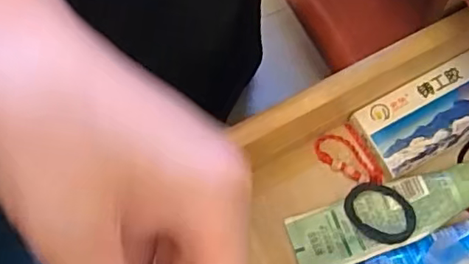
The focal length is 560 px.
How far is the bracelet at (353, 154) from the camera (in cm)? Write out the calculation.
Opposite edges: (344, 125), (380, 183)
Real size ≈ 5.6 cm
Size in pixels = sqrt((380 - 344)^2 + (183 - 125)^2) = 68 px
Depth = focal length * real size / size in pixels = 560 * 5.6 / 68 = 46.1 cm
